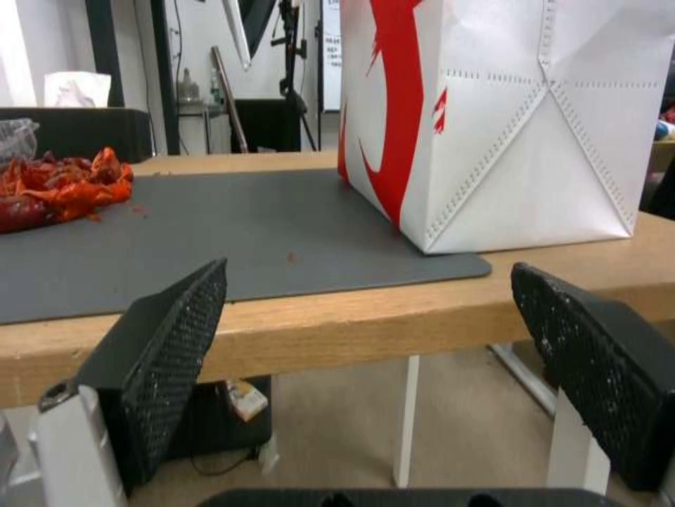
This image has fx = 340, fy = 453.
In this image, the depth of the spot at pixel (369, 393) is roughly 137.9 cm.
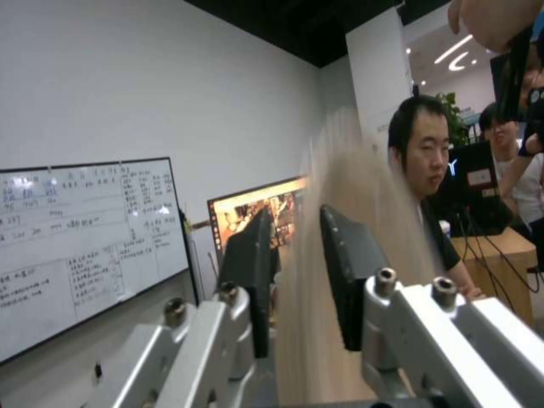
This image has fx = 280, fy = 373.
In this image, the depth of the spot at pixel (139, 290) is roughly 229.4 cm.
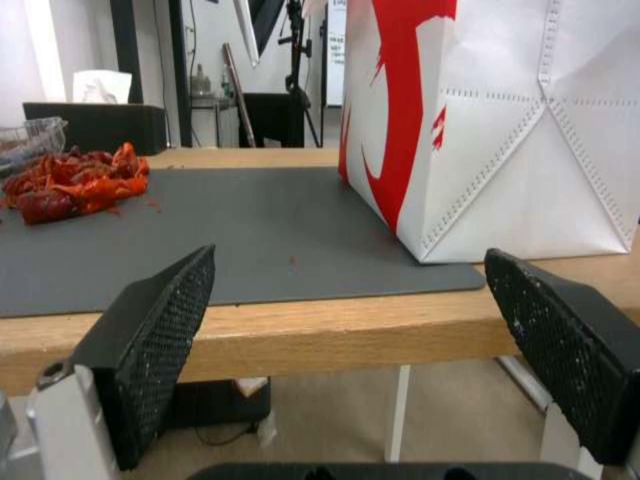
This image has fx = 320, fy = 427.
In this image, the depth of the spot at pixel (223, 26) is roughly 250.3 cm.
